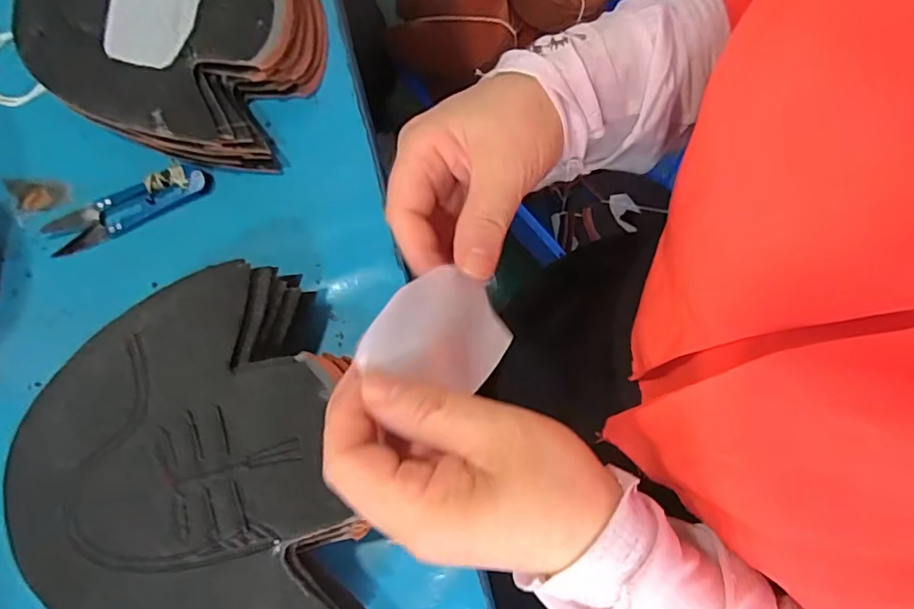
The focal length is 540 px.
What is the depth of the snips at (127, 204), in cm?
34.3
